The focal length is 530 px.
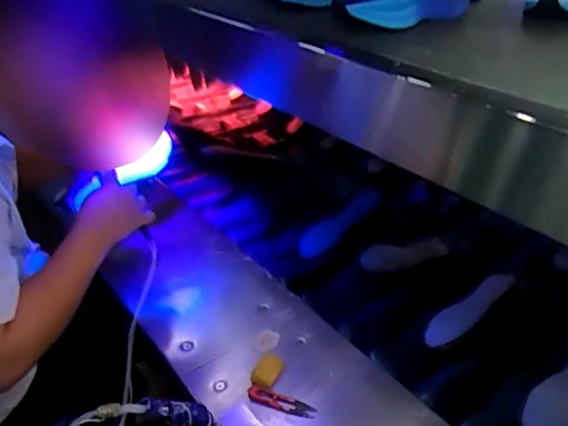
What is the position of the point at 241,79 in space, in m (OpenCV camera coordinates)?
(-0.082, -0.275, 1.199)

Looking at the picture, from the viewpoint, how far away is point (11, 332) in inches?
28.96

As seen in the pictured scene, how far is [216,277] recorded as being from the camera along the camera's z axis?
1080 millimetres

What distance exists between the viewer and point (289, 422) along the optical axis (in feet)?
2.28

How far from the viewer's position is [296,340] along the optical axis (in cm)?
83.3

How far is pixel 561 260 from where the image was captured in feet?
3.36

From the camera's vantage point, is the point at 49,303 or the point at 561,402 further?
the point at 49,303

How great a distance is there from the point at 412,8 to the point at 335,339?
0.51 meters

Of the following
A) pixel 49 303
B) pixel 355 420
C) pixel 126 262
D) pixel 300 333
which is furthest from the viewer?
pixel 126 262

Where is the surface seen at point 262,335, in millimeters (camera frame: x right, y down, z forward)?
(-33, 200, 851)

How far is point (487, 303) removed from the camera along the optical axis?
860 millimetres

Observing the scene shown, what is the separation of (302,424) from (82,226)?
0.48m

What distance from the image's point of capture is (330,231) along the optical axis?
1159 mm

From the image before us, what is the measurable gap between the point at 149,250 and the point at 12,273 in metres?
0.26

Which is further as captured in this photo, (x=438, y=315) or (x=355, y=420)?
(x=438, y=315)

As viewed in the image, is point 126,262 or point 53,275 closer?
point 53,275

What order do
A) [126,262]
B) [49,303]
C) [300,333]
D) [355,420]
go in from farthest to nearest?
1. [126,262]
2. [300,333]
3. [49,303]
4. [355,420]

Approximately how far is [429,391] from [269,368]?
251 millimetres

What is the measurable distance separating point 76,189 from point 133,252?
0.593ft

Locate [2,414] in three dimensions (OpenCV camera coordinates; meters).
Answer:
(-0.462, 0.340, 0.918)

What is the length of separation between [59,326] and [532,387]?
69.0cm

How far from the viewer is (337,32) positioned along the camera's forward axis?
0.84m

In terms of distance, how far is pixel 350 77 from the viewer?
1102 mm
